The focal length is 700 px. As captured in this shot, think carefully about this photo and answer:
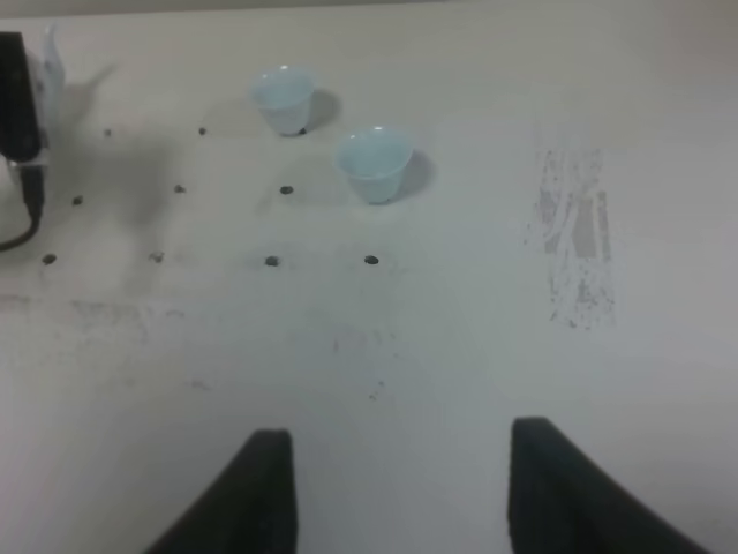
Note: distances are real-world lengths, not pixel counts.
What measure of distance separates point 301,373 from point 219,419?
2.20 inches

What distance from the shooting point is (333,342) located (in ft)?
1.478

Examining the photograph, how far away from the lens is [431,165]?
1.804 feet

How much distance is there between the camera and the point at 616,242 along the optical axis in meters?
0.478

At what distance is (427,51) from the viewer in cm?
65.5

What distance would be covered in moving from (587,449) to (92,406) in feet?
0.970

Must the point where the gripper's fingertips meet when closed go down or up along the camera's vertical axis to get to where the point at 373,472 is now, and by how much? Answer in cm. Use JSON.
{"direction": "down", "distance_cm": 7.8}

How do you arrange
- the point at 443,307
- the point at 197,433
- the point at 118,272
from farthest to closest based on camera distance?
the point at 118,272, the point at 443,307, the point at 197,433

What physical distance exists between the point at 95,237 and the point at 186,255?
3.14 inches

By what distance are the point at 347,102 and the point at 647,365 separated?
0.340m

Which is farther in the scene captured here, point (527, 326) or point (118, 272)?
point (118, 272)

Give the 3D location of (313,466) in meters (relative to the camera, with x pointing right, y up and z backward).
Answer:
(-0.033, -0.106, -0.397)

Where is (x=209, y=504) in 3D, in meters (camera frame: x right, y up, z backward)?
(-0.021, -0.029, -0.091)

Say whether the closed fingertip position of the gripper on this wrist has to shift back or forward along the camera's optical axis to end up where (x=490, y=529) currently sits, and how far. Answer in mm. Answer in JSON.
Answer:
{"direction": "forward", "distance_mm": 244}

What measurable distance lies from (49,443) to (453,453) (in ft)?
0.793

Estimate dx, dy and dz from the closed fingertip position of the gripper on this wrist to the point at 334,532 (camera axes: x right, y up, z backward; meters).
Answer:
(-0.022, -0.104, -0.252)

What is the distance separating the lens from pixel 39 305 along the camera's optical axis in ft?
1.637

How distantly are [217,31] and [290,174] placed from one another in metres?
0.246

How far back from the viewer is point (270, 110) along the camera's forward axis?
55.8 cm

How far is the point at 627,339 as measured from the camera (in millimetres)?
428

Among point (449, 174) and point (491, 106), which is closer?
point (449, 174)

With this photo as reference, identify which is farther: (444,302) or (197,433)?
(444,302)

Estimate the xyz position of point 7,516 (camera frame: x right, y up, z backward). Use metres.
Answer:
(-0.205, -0.134, -0.398)

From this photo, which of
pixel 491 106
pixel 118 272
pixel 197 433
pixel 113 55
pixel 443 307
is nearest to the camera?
pixel 197 433

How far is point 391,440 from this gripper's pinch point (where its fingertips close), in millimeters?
289

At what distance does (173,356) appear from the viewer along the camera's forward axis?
0.458 meters

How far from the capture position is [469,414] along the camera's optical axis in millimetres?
407
